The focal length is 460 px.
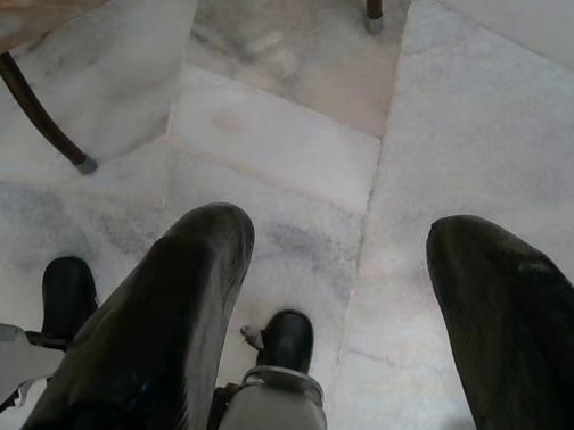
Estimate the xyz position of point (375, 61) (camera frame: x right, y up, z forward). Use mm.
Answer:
(130, 225, 661)

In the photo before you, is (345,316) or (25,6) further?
(345,316)

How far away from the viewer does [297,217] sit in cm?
65.3

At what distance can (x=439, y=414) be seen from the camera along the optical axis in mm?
631

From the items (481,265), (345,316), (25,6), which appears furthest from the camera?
(345,316)

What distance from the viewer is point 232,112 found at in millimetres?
666

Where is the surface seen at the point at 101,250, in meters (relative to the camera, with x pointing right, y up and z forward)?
(-0.263, -0.051, 0.660)

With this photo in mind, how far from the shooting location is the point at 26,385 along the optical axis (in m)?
0.446

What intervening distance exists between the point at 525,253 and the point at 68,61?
0.744 metres

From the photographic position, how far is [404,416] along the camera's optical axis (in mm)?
630

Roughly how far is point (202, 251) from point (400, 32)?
675mm

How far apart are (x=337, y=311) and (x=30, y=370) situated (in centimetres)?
37.1

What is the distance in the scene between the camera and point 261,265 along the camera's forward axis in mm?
650

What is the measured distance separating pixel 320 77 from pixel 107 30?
32.7 cm

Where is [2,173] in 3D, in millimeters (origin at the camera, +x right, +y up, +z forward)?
(-414, 61, 675)

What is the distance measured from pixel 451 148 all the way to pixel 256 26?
1.109 ft

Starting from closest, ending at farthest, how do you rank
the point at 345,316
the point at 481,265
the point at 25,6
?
1. the point at 481,265
2. the point at 25,6
3. the point at 345,316

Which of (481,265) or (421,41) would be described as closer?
(481,265)

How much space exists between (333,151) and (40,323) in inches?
18.94

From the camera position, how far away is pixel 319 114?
660 millimetres

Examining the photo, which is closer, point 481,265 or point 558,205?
point 481,265

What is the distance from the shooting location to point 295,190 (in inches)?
25.80

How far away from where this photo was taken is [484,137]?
0.650 metres
